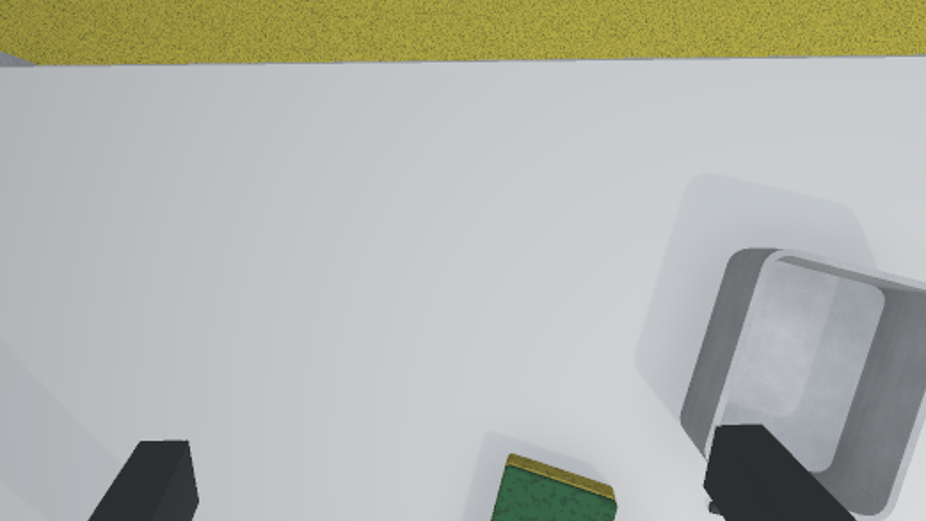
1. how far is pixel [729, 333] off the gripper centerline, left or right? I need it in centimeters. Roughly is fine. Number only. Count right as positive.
18
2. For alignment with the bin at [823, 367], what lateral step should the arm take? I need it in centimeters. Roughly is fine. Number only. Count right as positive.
25
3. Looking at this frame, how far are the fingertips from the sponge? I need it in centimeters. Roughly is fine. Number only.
31
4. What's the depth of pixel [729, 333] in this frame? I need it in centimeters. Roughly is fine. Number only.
34
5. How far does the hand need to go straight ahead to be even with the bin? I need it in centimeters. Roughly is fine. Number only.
22
